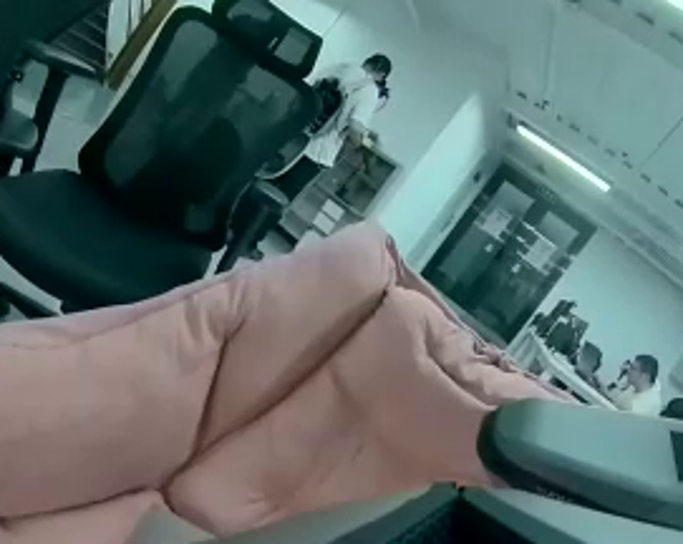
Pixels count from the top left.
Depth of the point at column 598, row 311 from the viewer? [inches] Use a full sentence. Along the camera's viewing axis, the point at column 598, row 311 is 164.4 in out.
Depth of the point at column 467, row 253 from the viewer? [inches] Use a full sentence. Along the camera's viewing axis, the point at column 467, row 253 is 191.0 in out.
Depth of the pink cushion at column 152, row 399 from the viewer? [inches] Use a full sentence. Along the camera's viewing axis, the pink cushion at column 152, row 399 is 17.2 in out.
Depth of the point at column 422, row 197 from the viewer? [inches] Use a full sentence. Along the camera's viewing axis, the point at column 422, row 197 is 167.8 in out.
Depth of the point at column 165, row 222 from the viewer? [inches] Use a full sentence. Along the camera's viewing axis, the point at column 165, row 222 is 46.8 in out.
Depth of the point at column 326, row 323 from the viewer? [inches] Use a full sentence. Along the camera's viewing axis, the point at column 326, row 323 is 22.8 in out.
